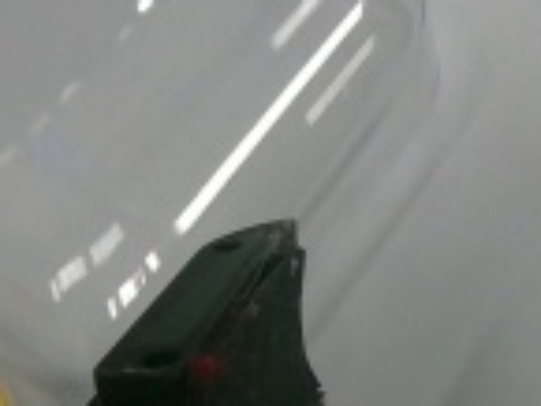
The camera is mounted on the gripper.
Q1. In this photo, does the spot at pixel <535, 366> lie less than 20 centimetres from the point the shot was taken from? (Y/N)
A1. Y

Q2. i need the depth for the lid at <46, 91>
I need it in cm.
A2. 17.9

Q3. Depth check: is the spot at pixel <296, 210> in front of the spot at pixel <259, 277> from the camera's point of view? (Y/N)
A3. N

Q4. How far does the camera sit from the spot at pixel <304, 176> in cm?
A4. 15.4

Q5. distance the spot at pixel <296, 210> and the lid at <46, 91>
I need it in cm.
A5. 6.1

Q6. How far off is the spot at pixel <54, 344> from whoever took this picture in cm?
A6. 15.4

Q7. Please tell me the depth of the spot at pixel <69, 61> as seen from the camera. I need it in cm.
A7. 18.1

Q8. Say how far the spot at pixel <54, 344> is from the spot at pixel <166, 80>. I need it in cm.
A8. 5.6

